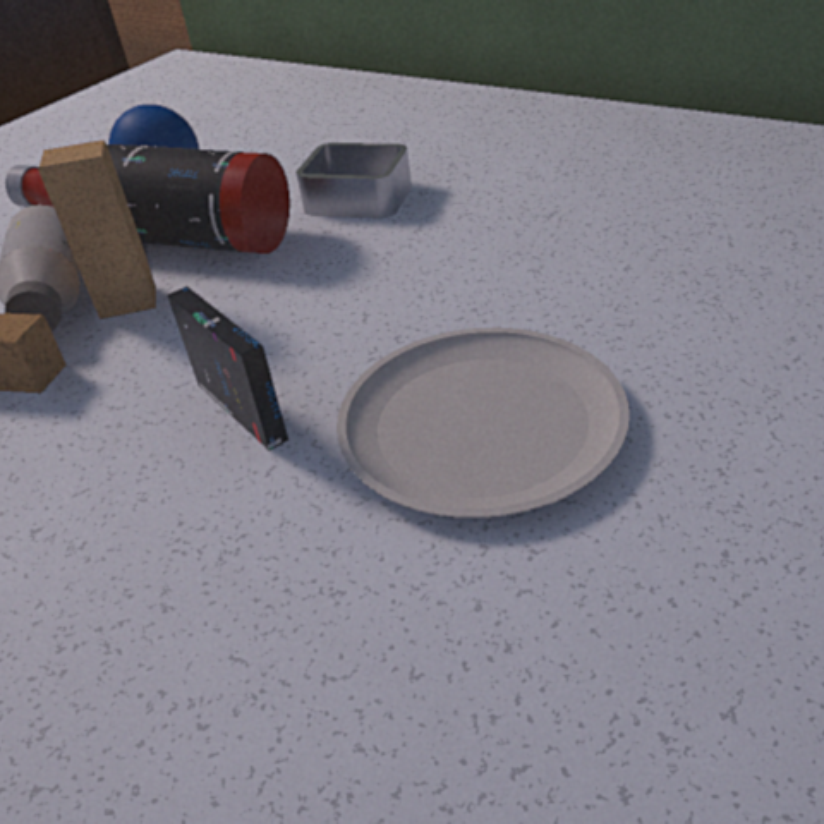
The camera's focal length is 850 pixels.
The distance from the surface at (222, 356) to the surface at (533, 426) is 6.1 in.
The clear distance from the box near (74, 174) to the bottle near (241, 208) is 1.1 in.
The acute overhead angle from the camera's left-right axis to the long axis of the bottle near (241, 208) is 20 deg.
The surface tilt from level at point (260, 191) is 90 deg.
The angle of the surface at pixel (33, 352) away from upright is 0 deg.
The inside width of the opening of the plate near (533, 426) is 5.3 in.
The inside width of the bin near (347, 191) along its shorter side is 2.0 in.
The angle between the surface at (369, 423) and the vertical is 73 deg.
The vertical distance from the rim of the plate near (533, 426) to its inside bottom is 0.3 in.
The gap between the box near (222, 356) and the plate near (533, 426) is 1.0 in.
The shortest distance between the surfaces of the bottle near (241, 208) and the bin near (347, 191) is 0.6 in.
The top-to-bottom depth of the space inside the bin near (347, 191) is 1.0 in.
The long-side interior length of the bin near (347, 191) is 2.4 in.
